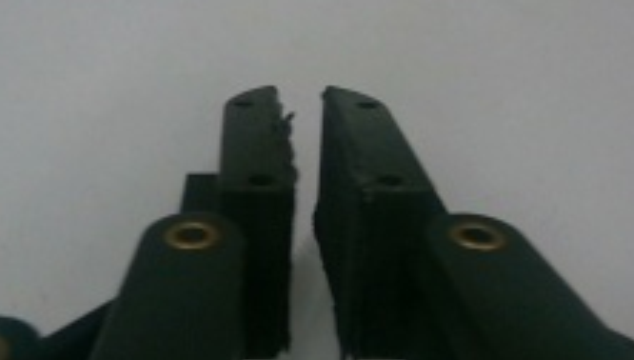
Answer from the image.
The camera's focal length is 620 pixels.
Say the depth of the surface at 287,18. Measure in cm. Estimated at 14.6 cm.
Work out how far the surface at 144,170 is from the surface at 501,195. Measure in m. Approximately 0.072 m.
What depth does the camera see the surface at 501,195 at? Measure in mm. I'd estimate 126 mm.
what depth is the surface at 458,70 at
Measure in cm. About 14.0 cm from the camera.
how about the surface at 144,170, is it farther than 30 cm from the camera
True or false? false
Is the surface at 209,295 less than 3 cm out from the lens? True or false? false
